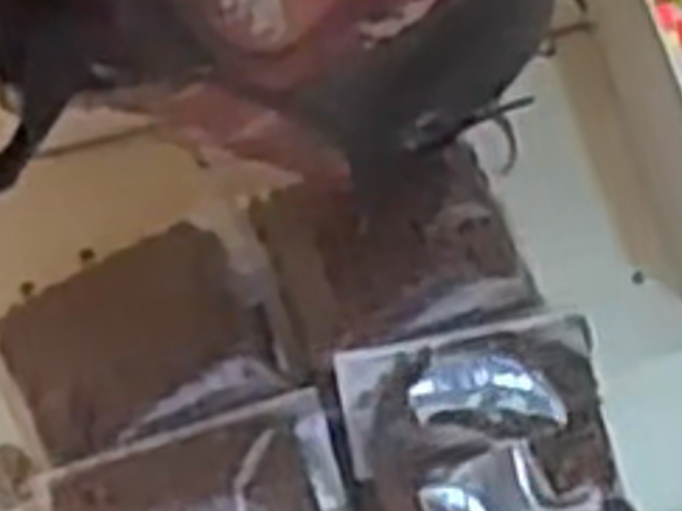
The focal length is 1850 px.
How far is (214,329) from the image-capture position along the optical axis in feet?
2.245

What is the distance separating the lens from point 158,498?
63.9 cm

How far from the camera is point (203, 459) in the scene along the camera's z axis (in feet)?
2.117

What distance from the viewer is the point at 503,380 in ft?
2.168

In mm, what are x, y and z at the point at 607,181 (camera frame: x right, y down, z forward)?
(105, -29, 728)

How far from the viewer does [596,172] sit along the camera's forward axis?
730 millimetres

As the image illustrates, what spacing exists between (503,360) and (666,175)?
11.4cm

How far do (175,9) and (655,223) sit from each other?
35.8 cm

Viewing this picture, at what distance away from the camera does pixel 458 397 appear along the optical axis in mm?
652

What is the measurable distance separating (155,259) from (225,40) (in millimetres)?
285

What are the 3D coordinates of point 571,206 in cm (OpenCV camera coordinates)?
(9.0, -1.9, 72.6)

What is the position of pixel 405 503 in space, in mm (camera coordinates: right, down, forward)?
(23, 86, 644)

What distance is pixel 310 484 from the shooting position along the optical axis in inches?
25.96

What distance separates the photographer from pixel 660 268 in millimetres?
711

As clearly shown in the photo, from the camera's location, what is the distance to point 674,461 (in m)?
0.679

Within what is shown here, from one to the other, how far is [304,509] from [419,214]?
0.381ft
